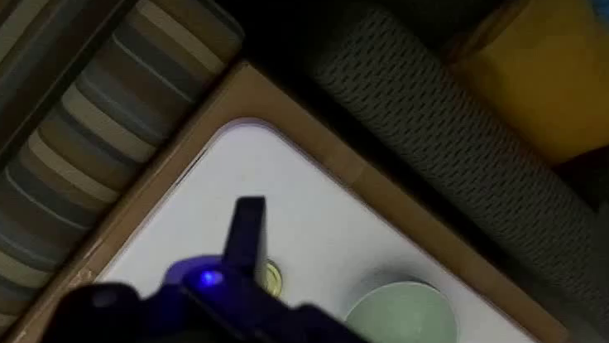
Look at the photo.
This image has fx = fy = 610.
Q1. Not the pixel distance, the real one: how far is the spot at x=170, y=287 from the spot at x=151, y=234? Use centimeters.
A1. About 60 cm.

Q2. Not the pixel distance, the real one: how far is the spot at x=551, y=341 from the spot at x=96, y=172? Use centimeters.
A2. About 66 cm.

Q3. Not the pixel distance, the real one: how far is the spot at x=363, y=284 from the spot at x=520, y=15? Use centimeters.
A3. About 41 cm.

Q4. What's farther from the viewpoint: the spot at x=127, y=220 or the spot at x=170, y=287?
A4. The spot at x=127, y=220.

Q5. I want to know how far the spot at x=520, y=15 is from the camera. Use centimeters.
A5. About 79 cm.

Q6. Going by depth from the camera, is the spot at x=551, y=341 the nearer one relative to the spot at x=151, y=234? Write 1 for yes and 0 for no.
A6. 0

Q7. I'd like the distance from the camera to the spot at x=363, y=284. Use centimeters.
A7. About 76 cm.

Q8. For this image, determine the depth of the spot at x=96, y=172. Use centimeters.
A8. About 74 cm.

